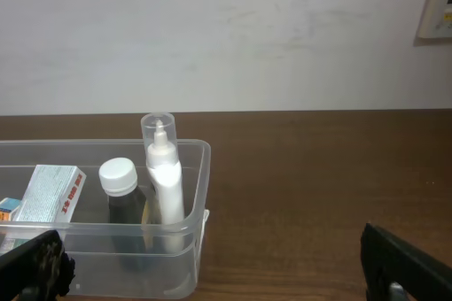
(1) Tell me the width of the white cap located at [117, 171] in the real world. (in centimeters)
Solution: Maybe 2.9 centimeters.
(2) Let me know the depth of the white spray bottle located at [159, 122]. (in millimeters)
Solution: The white spray bottle located at [159, 122] sits about 259 millimeters away.
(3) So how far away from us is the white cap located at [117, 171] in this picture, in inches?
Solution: 9.6 inches.
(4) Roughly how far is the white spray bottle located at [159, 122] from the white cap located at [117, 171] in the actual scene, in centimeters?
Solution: Somewhere around 5.6 centimeters.
